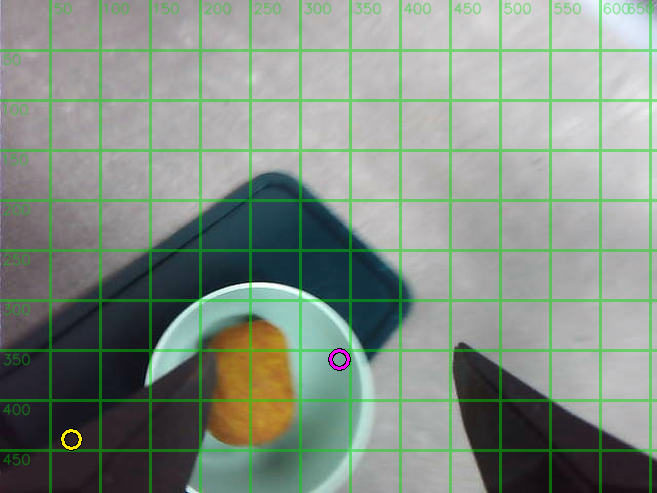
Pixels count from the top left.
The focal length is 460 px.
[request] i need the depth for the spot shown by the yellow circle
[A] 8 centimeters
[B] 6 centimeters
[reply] A
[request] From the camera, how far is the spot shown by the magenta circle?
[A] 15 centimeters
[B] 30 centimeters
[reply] B
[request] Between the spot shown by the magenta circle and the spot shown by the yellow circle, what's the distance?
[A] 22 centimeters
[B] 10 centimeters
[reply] A
